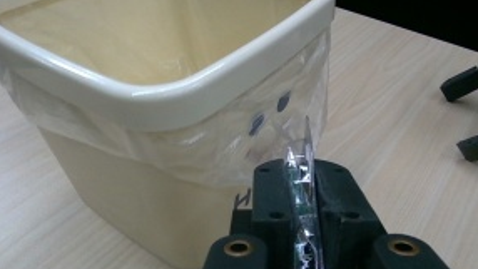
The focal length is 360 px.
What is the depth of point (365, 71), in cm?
44.3
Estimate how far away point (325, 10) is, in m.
0.20
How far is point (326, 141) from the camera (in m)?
0.35
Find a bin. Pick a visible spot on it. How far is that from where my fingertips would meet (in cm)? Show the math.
Where the fingertips would meet: pixel (301, 191), depth ≈ 11.4 cm
Bin: pixel (161, 60), depth ≈ 31.2 cm
Ahead = object depth − fingertip depth = 31.2 − 11.4 = 19.8 cm
Right of the fingertips ≈ -10.4 cm
Down from the fingertips ≈ -9.9 cm
Straight-line distance = √(ahead² + right² + down²) = √(19.8² + (-10.4)² + (-9.9)²) = 24.5 cm
